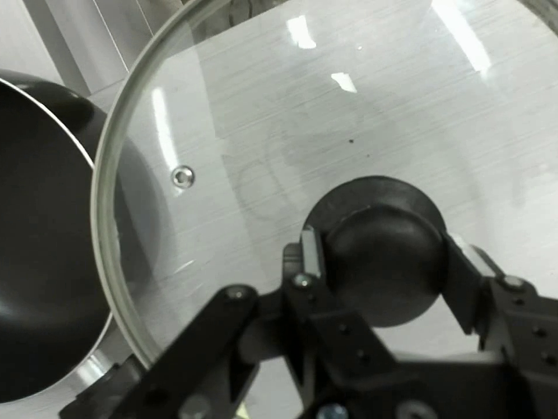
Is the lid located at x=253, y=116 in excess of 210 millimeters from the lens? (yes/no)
yes
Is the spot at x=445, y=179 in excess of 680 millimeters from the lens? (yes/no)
no
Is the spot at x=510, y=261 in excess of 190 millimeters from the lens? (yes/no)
yes
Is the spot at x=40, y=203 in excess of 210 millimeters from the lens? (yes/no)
yes
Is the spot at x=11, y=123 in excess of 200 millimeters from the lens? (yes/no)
yes
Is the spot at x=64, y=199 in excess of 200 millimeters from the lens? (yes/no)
yes
